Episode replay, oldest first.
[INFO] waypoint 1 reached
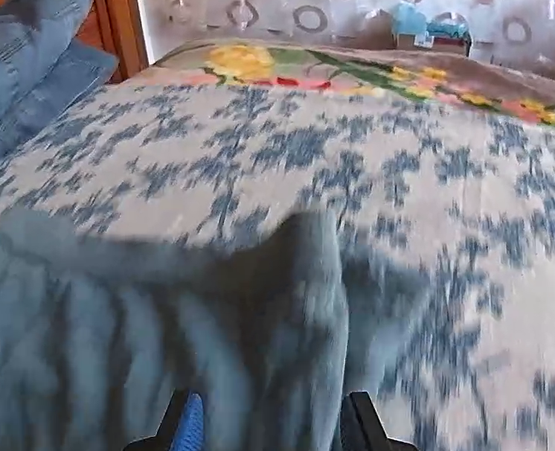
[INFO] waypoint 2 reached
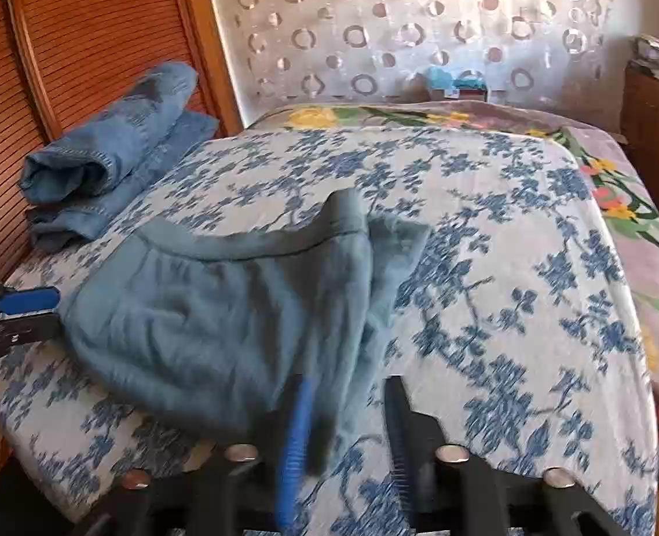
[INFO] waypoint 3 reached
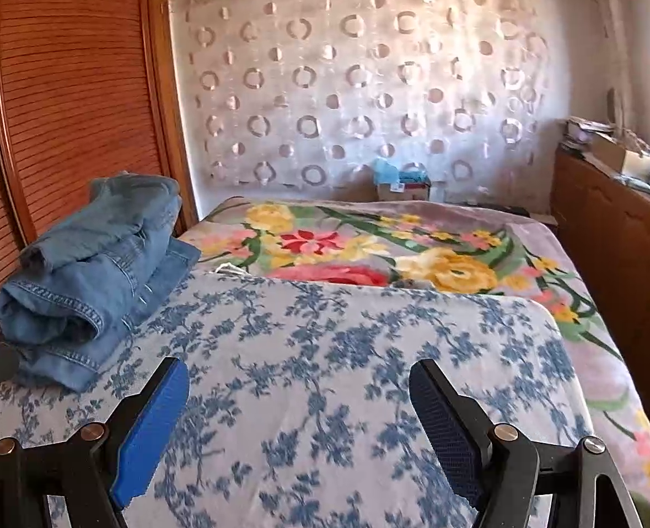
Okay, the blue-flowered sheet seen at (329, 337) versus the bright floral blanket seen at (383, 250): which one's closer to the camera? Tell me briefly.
The blue-flowered sheet is in front.

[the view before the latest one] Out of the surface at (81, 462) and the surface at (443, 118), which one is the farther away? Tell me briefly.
That's the surface at (443, 118).

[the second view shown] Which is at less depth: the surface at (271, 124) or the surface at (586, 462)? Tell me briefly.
The surface at (586, 462), it seems.

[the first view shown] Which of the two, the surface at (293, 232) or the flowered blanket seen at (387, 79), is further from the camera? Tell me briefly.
I think the flowered blanket seen at (387, 79).

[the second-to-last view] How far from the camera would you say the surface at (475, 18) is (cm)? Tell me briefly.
It's about 150.9 cm away.

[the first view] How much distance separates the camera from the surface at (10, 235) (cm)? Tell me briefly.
22.5 cm from the camera.

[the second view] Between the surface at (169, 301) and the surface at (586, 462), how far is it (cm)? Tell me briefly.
Roughly 26.0 cm in a straight line.

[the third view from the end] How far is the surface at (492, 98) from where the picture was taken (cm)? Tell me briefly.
The depth is 111.3 cm.

